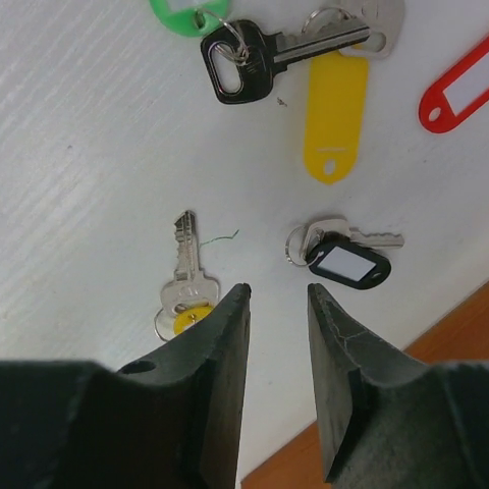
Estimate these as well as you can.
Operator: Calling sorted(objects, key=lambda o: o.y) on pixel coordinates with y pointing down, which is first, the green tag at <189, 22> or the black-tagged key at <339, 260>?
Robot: The green tag
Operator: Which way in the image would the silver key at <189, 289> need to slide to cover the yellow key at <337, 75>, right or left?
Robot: Right
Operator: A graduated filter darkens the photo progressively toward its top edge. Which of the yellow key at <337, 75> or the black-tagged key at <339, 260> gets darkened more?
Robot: The yellow key
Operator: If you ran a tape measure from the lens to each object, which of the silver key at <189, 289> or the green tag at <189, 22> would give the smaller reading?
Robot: The green tag
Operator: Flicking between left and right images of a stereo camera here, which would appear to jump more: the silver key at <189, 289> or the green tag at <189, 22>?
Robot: The green tag
